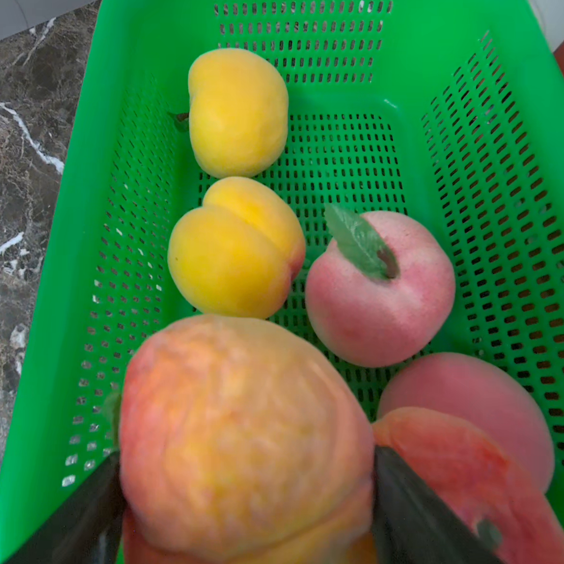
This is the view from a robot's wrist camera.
The peach located at [248, 446] sideways from the fingers: how far? Give it in millimeters. A rough figure will do.
Answer: 1 left
what sideways move puts the gripper in line with the green basket located at [437, 128]? Give it in millimeters. A rough figure will do.
Answer: 142 right
How much more must the gripper move forward for its fingers to be level with the green basket located at [437, 128]? Give it in millimeters. A rough figure will do. Just the number.
Answer: 210
